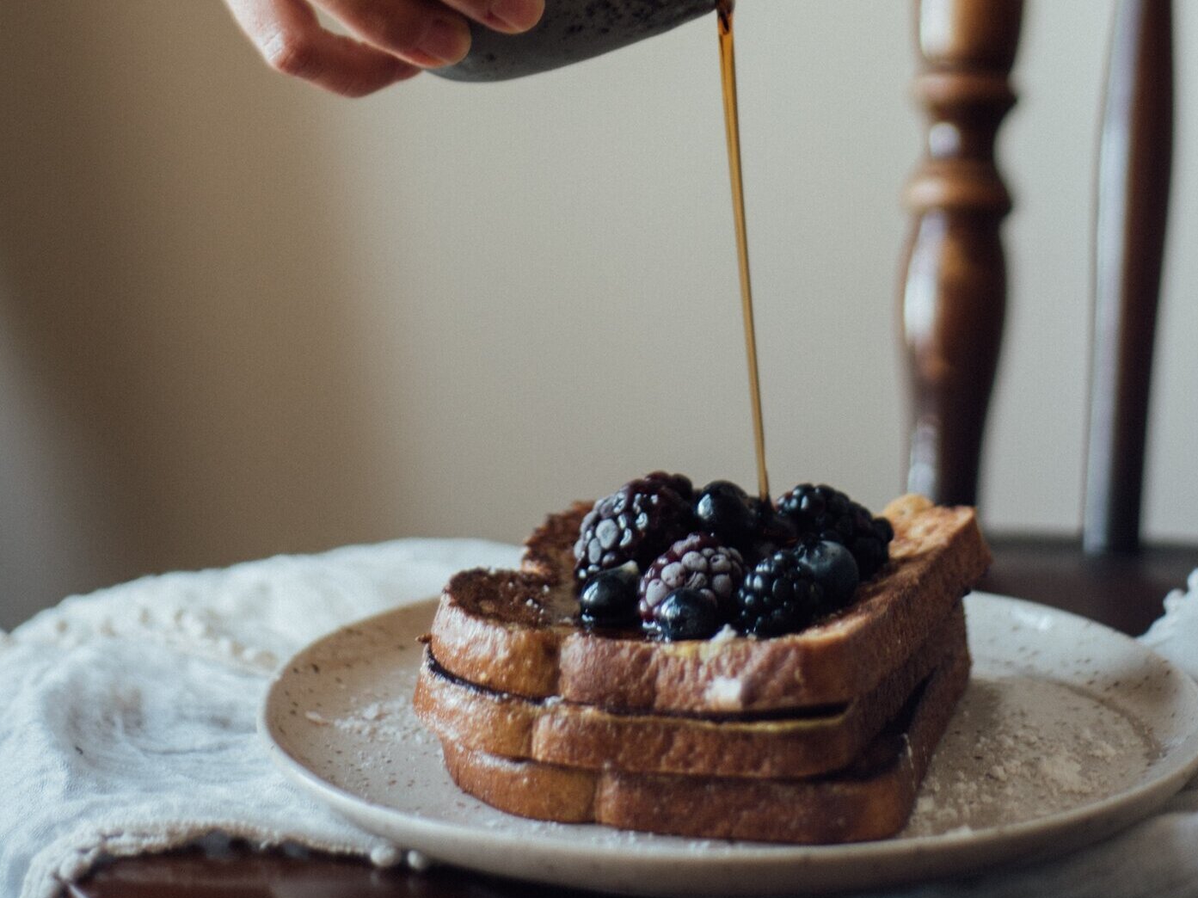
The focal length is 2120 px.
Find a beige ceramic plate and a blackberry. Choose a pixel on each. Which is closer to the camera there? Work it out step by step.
Beige ceramic plate: at (973, 814), depth: about 44.4 cm
Blackberry: at (631, 525), depth: about 50.2 cm
Compare the depths: 44.4 < 50.2
Answer: beige ceramic plate
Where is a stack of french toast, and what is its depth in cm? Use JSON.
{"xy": [702, 687], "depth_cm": 44.2}
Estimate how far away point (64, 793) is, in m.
0.461
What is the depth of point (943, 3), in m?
0.650
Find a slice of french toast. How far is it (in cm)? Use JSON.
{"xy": [715, 667], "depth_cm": 44.2}
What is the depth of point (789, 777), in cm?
43.5
